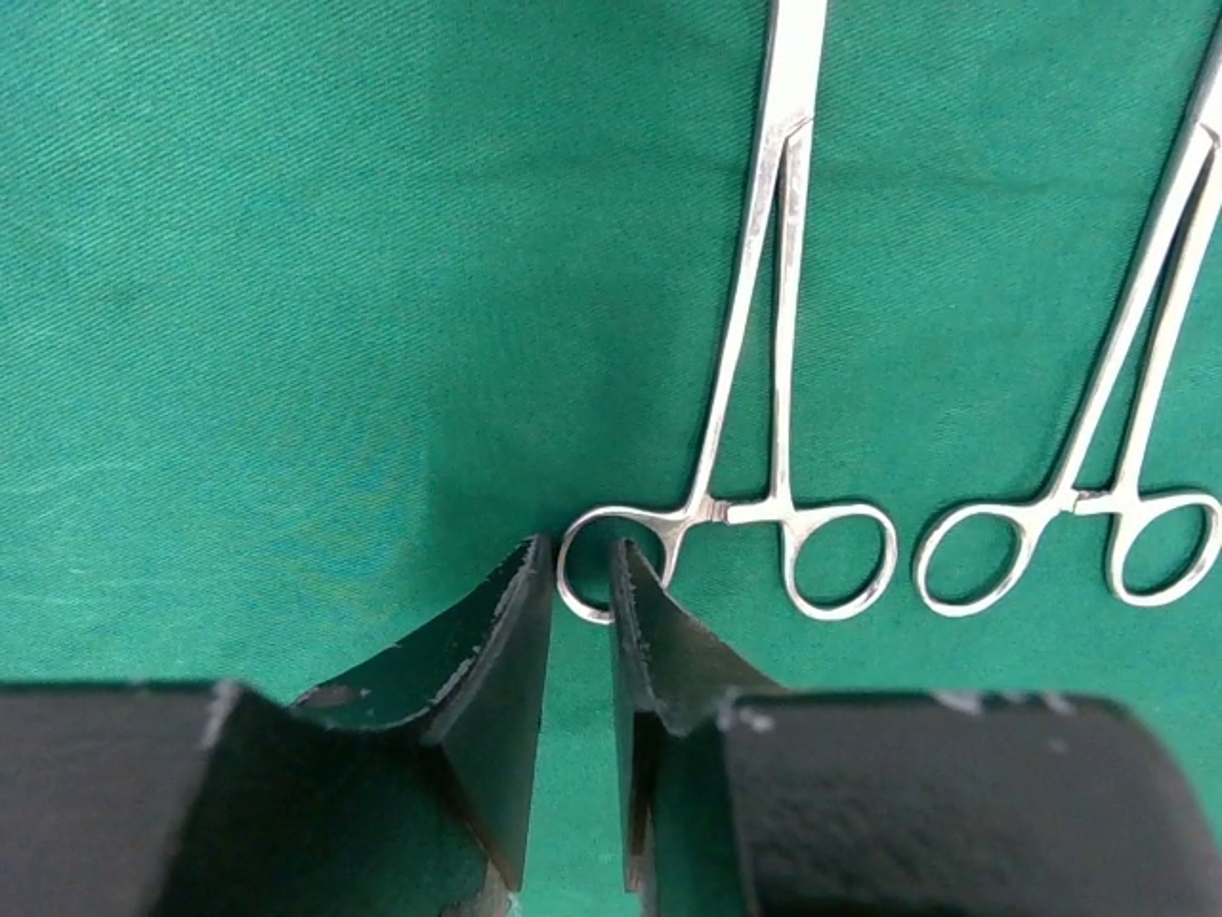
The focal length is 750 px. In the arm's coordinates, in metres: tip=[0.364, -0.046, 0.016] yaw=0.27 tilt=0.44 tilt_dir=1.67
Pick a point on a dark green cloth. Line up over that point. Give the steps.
Dark green cloth: pixel (367, 276)
Where the gripper would land: (581, 553)
Error right in the image ≈ -0.033 m
Error up in the image ≈ 0.056 m
Image right, in the arm's axes = (cos(yaw), sin(yaw)) = (cos(0.27), sin(0.27)) = (0.964, 0.267)
Image up, in the arm's axes = (-sin(yaw), cos(yaw)) = (-0.267, 0.964)
Move = error right × image right + error up × image up = -0.033 × (0.964, 0.267) + 0.056 × (-0.267, 0.964) = (-0.047, 0.045) m
Goal = tip + move = (0.364, -0.046) + (-0.047, 0.045) = (0.317, -0.001) m
Length of the move = √((-0.047)² + 0.045²) = 0.065 m
Lined up before the move (within 0.02 m)? 0.065 ≥ 0.02, so no
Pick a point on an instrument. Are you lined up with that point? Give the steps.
Instrument: pixel (795, 33)
Where the gripper would land: (581, 553)
Error right in the image ≈ 0.031 m
Error up in the image ≈ 0.091 m
Image right, in the arm's axes = (cos(yaw), sin(yaw)) = (cos(0.27), sin(0.27)) = (0.964, 0.267)
Image up, in the arm's axes = (-sin(yaw), cos(yaw)) = (-0.267, 0.964)
Move = error right × image right + error up × image up = 0.031 × (0.964, 0.267) + 0.091 × (-0.267, 0.964) = (0.006, 0.096) m
Goal = tip + move = (0.364, -0.046) + (0.006, 0.096) = (0.370, 0.050) m
Length of the move = √(0.006² + 0.096²) = 0.096 m
Lined up (within 0.02 m)? 0.096 ≥ 0.02, so no
